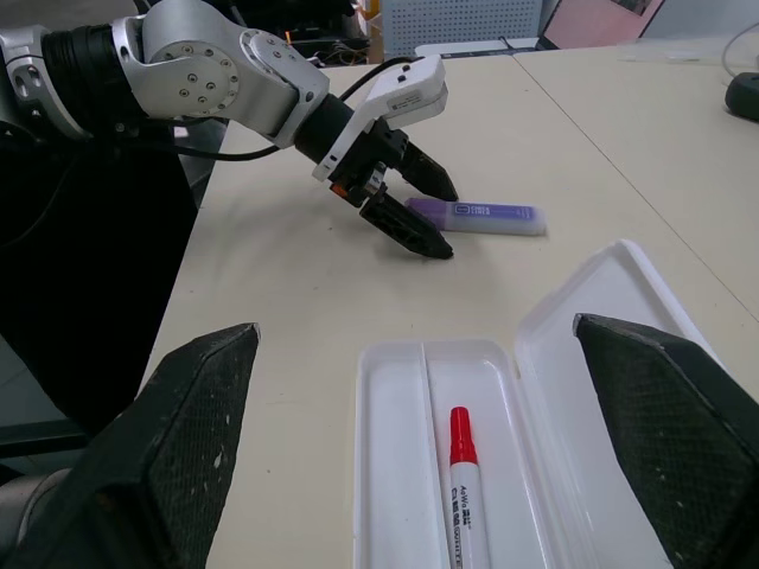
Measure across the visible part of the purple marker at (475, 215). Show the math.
Actual size ≈ 2.4 cm
Endpoints: (474, 232), (476, 203)
Apparent size = √((476 - 474)² + (232 - 203)²) = 29 px
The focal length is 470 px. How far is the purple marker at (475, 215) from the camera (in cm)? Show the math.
Depth = focal length · actual size / apparent size = 470 · 2.4 / 29 = 38.9 cm
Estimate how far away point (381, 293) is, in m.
0.329
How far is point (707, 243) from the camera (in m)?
0.366
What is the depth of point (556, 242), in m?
0.367
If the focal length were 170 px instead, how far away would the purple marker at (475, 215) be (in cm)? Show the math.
Depth = focal length · actual size / apparent size = 170 · 2.4 / 29 = 14.1 cm
